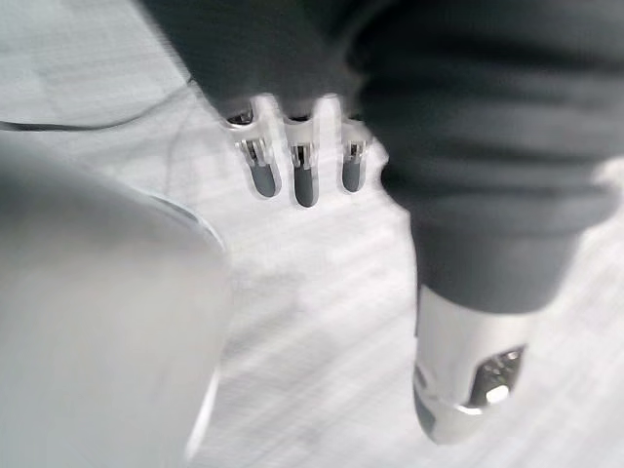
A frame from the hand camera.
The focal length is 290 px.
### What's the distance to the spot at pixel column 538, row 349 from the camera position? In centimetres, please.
I'd say 96.3 cm.

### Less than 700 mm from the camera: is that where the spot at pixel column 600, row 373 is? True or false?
false

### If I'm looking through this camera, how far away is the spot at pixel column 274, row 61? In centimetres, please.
Looks like 10.3 cm.

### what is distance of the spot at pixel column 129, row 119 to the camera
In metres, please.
Estimated at 0.508 m.

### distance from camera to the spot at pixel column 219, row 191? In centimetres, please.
I'd say 55.8 cm.

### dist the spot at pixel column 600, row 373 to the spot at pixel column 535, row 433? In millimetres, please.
About 476 mm, straight-line.

